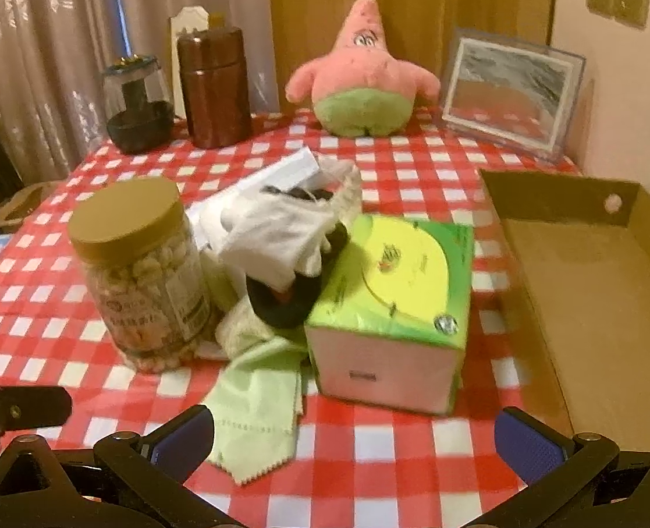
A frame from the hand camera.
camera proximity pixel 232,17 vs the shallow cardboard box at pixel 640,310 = the shallow cardboard box at pixel 640,310
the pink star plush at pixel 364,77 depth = 60.8 cm
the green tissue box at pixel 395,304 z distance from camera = 26.4 cm
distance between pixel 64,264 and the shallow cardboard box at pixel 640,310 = 65.4 cm
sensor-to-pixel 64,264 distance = 48.3 cm
